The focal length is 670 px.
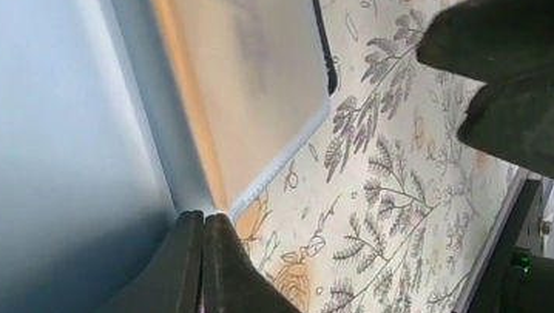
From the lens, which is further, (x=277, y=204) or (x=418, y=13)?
(x=418, y=13)

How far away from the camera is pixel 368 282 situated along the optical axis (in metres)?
0.256

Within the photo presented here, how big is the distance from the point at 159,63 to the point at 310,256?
104 millimetres

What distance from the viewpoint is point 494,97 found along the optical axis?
0.130 m

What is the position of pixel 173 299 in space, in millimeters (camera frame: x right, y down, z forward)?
(-15, 20, 93)

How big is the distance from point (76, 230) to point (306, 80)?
8.5 centimetres

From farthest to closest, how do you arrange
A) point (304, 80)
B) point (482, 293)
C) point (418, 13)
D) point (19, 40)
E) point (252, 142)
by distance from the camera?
1. point (482, 293)
2. point (418, 13)
3. point (304, 80)
4. point (252, 142)
5. point (19, 40)

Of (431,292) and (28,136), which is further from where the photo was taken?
(431,292)

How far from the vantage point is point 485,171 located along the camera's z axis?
0.394 m

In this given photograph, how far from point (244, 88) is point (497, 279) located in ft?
0.954

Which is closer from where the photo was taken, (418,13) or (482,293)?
(418,13)

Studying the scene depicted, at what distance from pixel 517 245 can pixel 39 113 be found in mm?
378

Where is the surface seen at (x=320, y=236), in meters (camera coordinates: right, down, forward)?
(0.013, 0.026, 0.219)

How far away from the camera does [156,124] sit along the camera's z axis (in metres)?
0.134

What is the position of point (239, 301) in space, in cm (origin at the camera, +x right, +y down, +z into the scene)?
(-0.5, 2.0, 9.3)

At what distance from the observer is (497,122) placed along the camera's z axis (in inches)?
5.15

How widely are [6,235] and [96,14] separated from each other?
42 millimetres

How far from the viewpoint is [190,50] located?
0.133 m

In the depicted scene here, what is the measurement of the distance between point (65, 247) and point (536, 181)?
41.9cm

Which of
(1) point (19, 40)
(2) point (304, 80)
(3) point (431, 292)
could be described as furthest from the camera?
(3) point (431, 292)

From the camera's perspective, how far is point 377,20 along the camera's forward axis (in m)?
0.247

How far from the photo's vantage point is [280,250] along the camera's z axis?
197 millimetres

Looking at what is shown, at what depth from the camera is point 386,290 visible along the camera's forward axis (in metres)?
0.273
